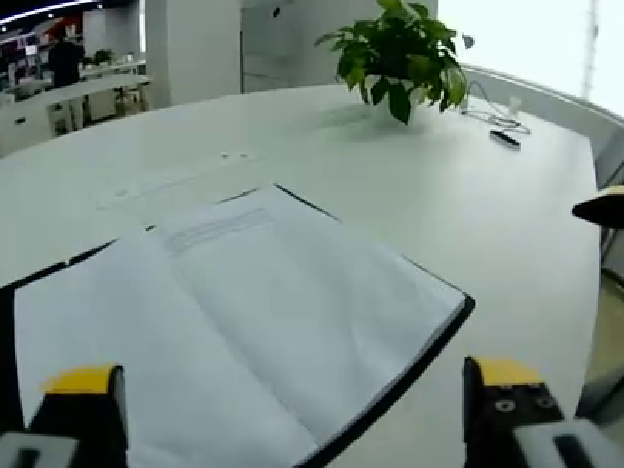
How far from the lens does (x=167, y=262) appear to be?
29.7 cm

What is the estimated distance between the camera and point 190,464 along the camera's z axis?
148 millimetres

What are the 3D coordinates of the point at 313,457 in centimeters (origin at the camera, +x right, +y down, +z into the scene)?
(0.3, 14.0, 16.7)

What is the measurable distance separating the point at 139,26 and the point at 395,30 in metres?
6.746

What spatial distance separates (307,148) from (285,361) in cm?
47.0

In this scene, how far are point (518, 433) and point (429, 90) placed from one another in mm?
932

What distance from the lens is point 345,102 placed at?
103.5 cm

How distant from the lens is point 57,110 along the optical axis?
303.2 cm

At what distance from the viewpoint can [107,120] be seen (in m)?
3.743

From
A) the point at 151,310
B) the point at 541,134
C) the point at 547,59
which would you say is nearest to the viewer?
the point at 151,310

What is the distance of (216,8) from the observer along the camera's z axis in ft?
7.298

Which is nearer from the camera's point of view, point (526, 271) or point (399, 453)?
point (399, 453)

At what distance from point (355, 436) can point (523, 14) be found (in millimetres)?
2524

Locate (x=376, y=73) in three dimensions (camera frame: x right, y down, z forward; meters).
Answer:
(0.166, -0.398, 0.726)

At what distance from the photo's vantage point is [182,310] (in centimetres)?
25.0

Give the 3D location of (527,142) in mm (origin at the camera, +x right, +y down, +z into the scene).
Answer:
(697, -282, 843)

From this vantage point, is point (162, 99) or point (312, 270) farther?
point (162, 99)

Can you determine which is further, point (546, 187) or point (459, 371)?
point (546, 187)

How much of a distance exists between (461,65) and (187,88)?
2229mm

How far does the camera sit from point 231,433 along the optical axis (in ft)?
0.555

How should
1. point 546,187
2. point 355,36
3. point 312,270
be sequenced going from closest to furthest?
point 312,270, point 546,187, point 355,36

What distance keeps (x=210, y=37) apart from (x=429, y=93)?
7.679 feet

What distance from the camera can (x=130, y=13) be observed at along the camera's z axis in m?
4.648
